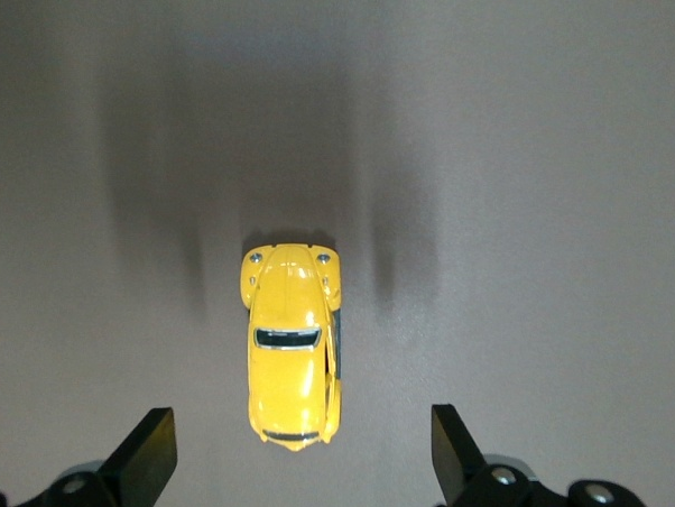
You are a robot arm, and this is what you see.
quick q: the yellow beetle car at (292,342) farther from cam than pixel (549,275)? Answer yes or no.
No.
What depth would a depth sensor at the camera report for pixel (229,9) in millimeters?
197 millimeters.
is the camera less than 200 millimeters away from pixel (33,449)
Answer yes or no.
No.
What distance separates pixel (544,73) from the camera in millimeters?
199 millimeters.
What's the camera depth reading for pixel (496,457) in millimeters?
235 millimeters.
